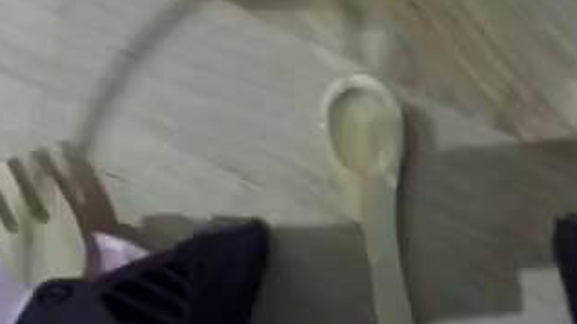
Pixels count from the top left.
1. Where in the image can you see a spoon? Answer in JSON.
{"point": [374, 221]}
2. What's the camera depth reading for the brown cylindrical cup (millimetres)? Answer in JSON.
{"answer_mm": null}
